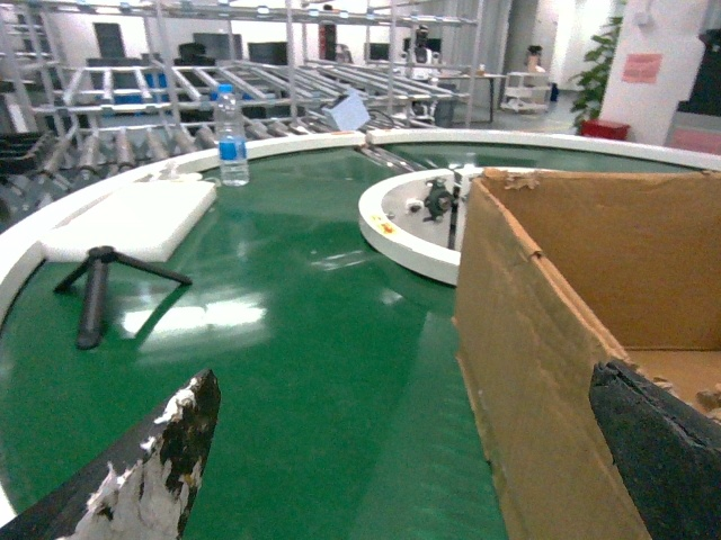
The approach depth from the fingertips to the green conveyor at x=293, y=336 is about 13.8 inches.
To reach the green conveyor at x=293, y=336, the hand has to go left.
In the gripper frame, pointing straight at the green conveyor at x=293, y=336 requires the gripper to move down.
